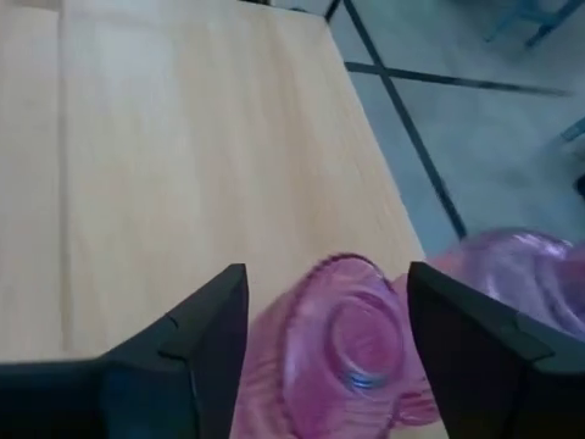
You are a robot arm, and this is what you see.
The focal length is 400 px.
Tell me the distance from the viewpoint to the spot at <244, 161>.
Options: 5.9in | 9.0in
9.0in
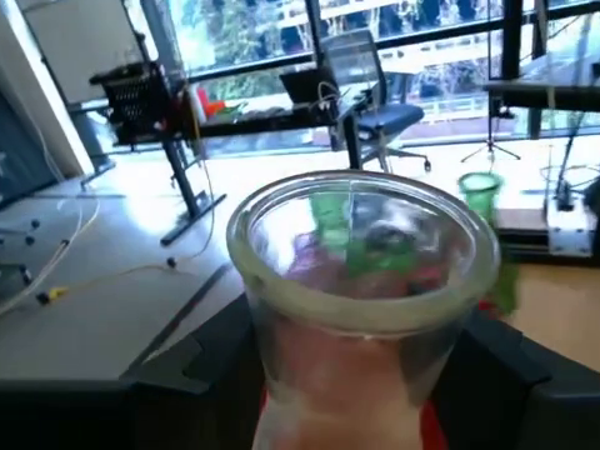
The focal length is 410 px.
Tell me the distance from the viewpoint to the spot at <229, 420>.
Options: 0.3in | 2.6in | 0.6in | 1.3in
2.6in
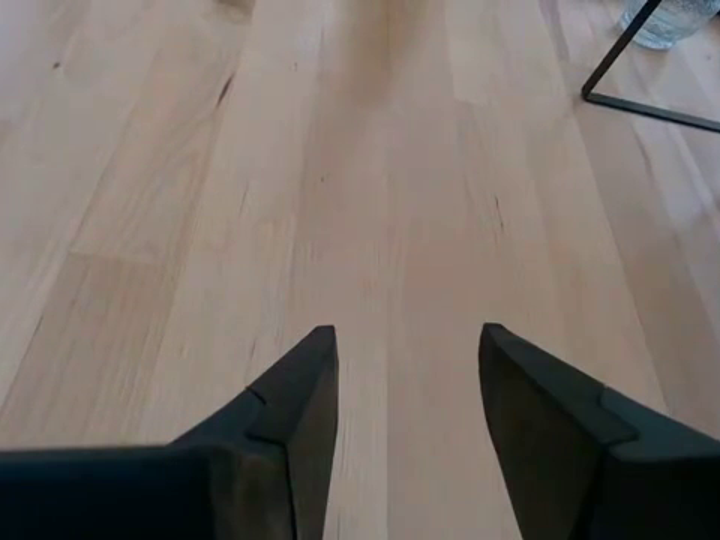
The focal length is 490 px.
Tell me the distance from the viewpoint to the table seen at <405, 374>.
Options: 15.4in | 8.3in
8.3in
